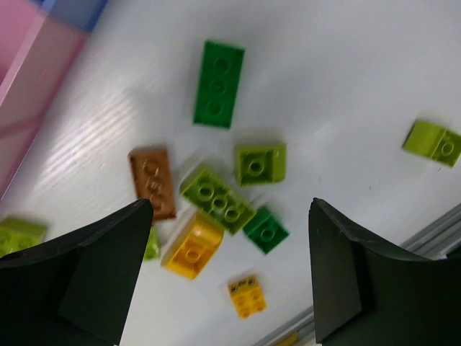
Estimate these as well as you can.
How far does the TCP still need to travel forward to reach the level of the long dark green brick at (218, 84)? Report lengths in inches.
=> 4.5 inches
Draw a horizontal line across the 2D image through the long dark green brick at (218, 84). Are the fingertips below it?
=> yes
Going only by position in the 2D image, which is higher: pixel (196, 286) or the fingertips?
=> the fingertips
